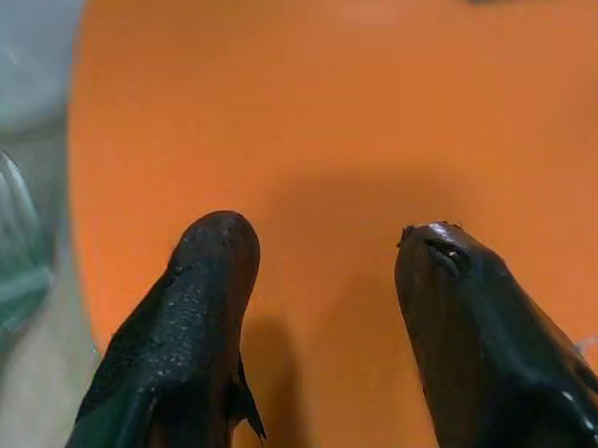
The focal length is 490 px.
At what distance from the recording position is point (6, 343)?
0.166 metres

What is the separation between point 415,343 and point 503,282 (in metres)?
0.023

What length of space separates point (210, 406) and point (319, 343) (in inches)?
1.63

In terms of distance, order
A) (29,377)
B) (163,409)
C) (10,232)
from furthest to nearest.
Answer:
(10,232) > (29,377) > (163,409)

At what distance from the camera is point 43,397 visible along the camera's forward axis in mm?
149

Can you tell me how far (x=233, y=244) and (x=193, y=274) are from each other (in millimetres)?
11

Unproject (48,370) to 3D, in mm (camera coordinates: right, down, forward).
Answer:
(-79, 46, 154)

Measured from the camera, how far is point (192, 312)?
67 mm

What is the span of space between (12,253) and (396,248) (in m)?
0.159

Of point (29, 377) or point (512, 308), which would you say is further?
point (29, 377)

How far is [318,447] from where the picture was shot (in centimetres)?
9.3

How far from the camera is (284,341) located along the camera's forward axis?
4.16 inches

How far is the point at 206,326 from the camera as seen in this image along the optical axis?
0.066 meters

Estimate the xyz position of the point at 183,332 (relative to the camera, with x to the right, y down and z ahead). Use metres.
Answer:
(-0.015, 0.014, 0.065)

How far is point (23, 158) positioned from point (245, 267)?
193 mm

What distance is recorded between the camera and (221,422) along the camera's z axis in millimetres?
70

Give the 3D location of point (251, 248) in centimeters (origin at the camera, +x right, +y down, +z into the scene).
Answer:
(-0.9, 0.5, 9.3)

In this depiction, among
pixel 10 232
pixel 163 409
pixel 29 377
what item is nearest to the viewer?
pixel 163 409

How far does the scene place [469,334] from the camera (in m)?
0.070

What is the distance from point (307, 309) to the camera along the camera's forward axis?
0.106 meters

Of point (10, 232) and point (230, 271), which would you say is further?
point (10, 232)

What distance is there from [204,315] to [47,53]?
193mm
